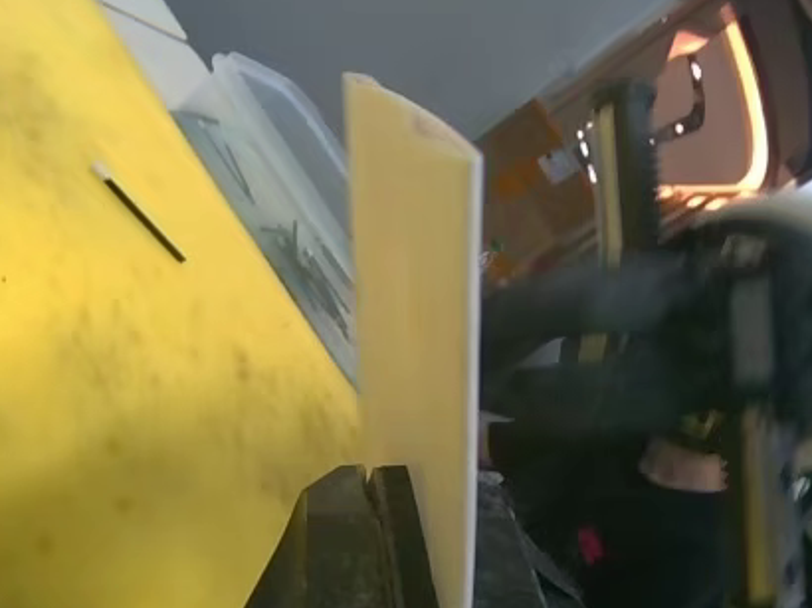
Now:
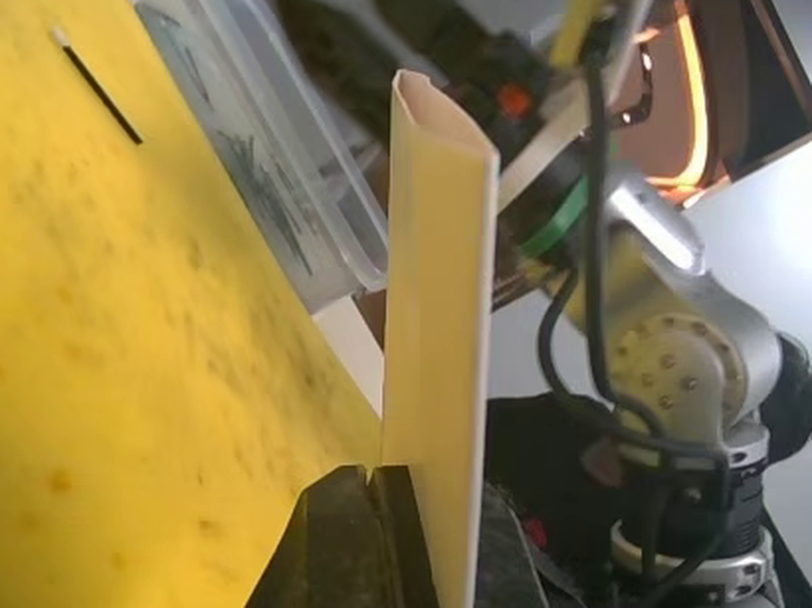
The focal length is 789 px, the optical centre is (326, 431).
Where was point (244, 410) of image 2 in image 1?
hidden
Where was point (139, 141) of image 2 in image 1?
[182, 259]
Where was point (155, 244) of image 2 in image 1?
[201, 365]
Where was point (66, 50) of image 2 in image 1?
[106, 182]
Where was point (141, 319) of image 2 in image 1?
[190, 451]
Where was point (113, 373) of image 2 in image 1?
[164, 518]
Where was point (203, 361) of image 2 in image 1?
[254, 481]
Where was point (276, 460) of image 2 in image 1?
hidden
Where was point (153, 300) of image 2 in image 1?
[201, 426]
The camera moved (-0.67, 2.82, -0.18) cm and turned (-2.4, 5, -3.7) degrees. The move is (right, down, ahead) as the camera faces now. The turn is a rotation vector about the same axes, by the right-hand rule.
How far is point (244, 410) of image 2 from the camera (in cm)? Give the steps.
In image 1: hidden, so can't triangulate
Depth ~ 29.0 cm
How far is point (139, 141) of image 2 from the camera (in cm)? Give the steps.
In image 1: (182, 259)
Lens distortion: small
Corrected for the turn = (182, 259) rotated by (2.4, -5, 3.7) degrees = (121, 209)
Shift in y = 209 - 141 = 68 px
Pixels from centre = 209 - 431 = -222 px
Depth = (focal length * move down - pixels from centre * move ahead) / shift = (789 * 2.82 - (-222) * (-0.18)) / 68 = (2224.98 - 39.96) / 68 = 2185.02 / 68 = 32.1 cm
